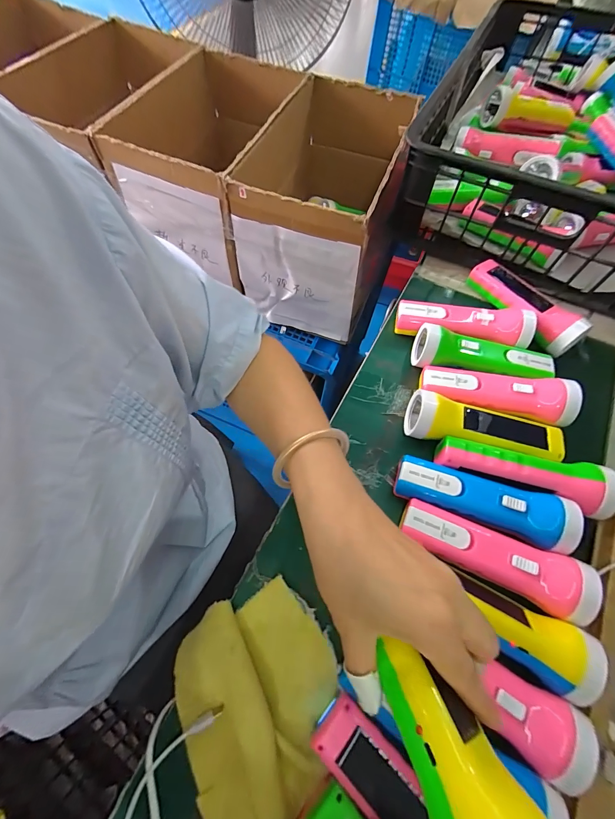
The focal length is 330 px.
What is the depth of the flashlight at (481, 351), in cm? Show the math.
Edges: (411, 346), (553, 359)
Physical size: about 17.8 cm
Size in the image = sqrt((553 - 411)^2 + (359 - 346)^2) = 143 px
Distance = focal length * physical size / size in the image = 330 * 17.8 / 143 = 41.1 cm
